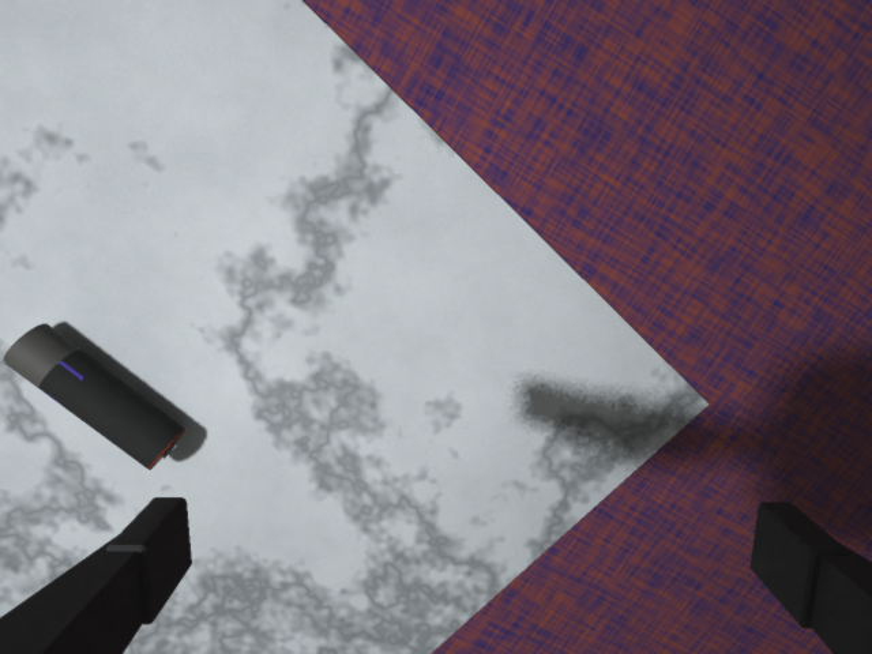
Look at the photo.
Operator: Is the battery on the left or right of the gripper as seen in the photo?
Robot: Left.
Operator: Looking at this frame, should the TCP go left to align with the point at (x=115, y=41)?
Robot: Yes.
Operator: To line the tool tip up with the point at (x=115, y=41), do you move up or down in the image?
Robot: Up.
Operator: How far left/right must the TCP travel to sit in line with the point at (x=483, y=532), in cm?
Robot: Right 1.5 centimeters.
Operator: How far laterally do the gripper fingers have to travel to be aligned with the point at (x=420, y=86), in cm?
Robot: Left 1.2 centimeters.
